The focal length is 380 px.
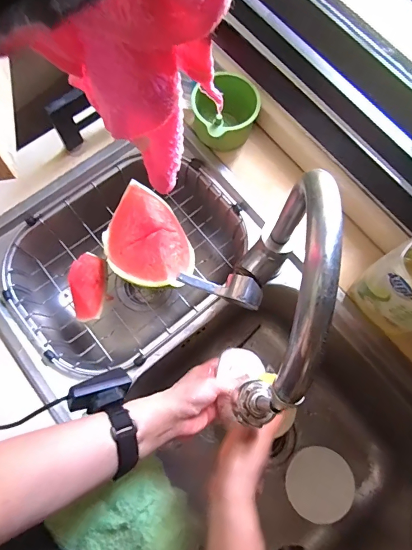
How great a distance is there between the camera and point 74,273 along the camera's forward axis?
56.0 cm

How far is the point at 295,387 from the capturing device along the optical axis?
269 mm

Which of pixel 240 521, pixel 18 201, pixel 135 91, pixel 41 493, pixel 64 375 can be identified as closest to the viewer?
pixel 135 91

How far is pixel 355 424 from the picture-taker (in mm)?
674

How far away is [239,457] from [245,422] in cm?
4.5

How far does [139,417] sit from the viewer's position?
1.374 feet

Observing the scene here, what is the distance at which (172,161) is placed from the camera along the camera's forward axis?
0.21m

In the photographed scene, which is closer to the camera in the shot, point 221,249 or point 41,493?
point 41,493

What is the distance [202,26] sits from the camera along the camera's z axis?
12.2 cm

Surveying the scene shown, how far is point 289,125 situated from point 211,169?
5.43 inches

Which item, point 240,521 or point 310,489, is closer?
point 240,521

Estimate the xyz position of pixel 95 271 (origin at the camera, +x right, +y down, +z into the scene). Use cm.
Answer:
(-17.3, -0.5, 59.4)

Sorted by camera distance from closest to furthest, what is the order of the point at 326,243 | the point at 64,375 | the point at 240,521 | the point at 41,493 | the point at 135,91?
the point at 135,91, the point at 326,243, the point at 41,493, the point at 240,521, the point at 64,375

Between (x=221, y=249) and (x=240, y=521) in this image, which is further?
(x=221, y=249)

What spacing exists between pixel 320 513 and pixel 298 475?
0.06 meters

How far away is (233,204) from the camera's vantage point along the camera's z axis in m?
0.60

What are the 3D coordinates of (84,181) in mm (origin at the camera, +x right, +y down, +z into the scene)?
(-196, -151, 614)

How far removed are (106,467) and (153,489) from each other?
13.5cm

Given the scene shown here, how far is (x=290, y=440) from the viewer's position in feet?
2.30

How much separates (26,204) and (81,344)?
238 mm

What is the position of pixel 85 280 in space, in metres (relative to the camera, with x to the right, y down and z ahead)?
(-0.183, 0.009, 0.578)

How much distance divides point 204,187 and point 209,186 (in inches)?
0.42

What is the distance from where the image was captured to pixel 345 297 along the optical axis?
0.55 m
